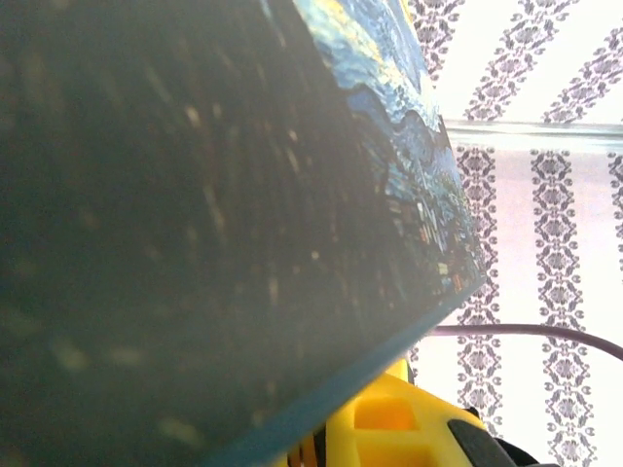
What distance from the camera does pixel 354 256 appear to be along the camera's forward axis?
0.069 meters

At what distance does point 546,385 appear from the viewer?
0.610 meters

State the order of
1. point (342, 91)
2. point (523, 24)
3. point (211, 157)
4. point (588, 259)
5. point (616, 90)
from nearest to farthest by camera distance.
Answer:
point (211, 157), point (342, 91), point (523, 24), point (616, 90), point (588, 259)

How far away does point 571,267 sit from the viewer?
0.656 metres

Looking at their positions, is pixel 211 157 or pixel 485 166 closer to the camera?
pixel 211 157

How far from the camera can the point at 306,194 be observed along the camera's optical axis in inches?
2.43

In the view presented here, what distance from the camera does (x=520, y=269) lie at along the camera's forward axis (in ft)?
2.179

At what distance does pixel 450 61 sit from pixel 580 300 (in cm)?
45.1

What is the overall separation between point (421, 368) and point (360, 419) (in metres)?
0.624

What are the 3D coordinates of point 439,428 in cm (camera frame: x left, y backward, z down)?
(-2.1, -6.1, 3.1)

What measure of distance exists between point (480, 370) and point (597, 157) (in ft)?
1.487

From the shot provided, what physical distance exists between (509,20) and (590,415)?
0.600m

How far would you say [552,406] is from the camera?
602 millimetres

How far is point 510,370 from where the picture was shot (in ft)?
2.042

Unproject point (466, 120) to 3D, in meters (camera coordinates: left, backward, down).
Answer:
(-0.305, -0.718, -0.220)

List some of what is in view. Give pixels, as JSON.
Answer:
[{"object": "purple cable", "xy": [526, 330]}]

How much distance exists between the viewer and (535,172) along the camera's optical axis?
0.708 m

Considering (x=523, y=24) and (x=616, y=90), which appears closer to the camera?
(x=523, y=24)
